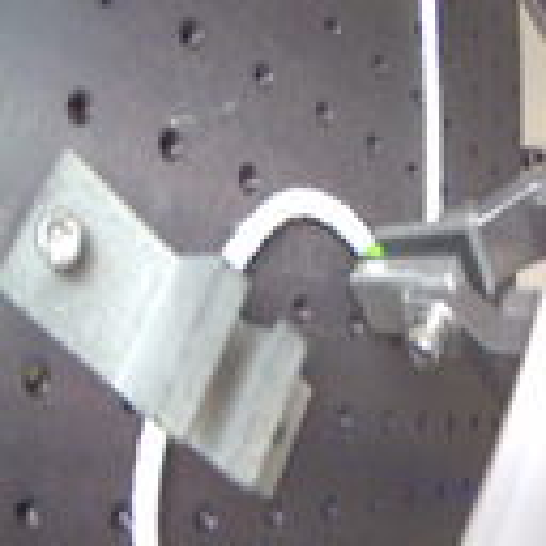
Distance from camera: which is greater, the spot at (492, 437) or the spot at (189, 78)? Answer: It would be the spot at (492, 437).
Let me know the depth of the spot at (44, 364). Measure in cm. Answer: I'd estimate 9cm.
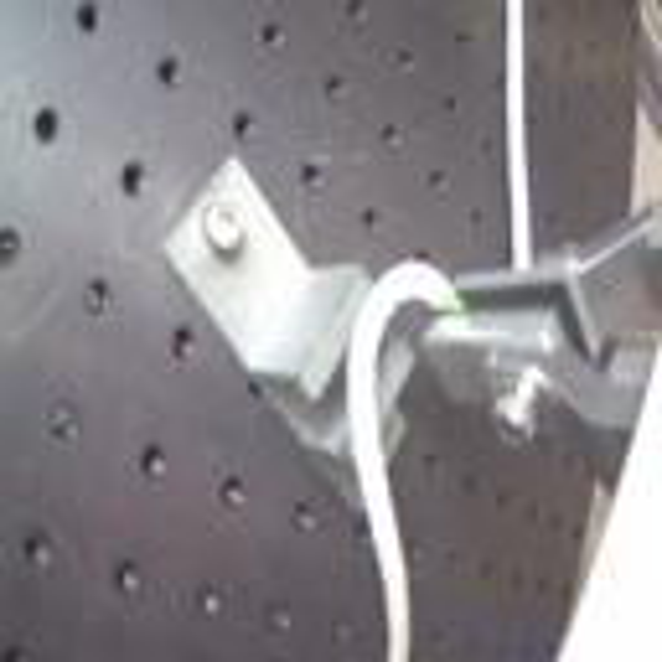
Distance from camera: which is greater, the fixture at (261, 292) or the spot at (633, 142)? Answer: It would be the spot at (633, 142).
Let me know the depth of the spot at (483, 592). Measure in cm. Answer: I'd estimate 21cm.
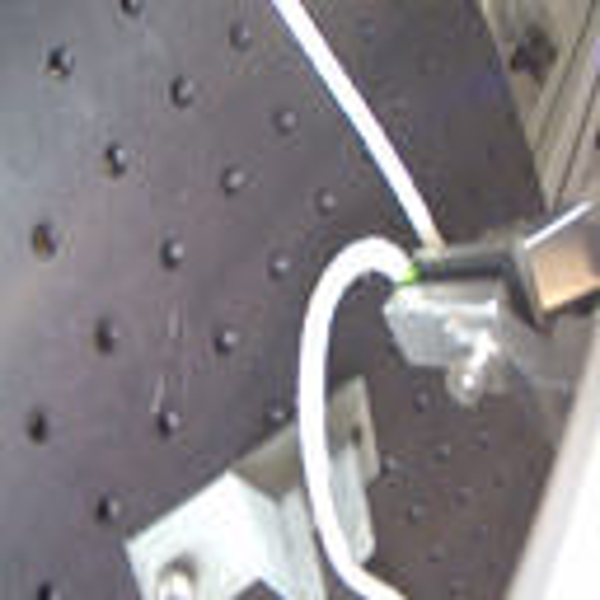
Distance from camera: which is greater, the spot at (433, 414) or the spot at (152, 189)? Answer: It would be the spot at (433, 414).
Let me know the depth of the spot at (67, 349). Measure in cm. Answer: I'd estimate 11cm.
